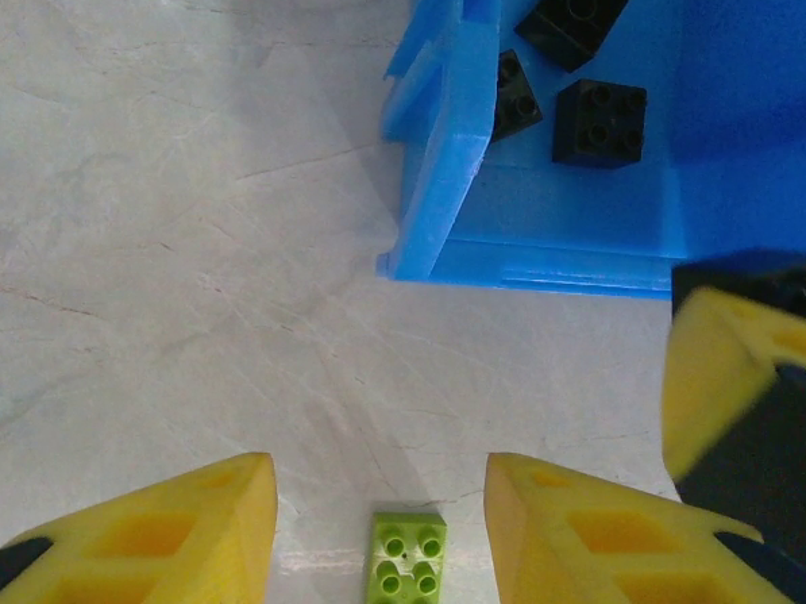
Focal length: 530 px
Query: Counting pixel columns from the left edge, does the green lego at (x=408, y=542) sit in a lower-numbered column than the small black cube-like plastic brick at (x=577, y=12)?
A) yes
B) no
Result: A) yes
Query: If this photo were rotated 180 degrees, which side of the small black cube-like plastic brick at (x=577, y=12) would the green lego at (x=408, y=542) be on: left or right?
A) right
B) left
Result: A) right
